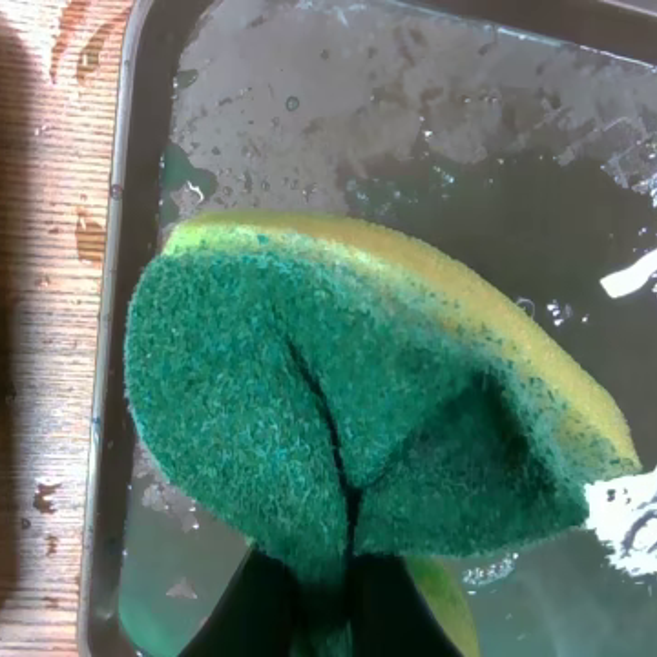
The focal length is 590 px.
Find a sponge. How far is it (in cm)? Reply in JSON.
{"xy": [345, 420], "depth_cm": 7.7}
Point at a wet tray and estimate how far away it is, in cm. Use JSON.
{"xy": [475, 148], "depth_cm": 19.2}
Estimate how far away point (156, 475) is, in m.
0.223
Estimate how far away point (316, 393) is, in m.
0.077
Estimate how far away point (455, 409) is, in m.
0.077
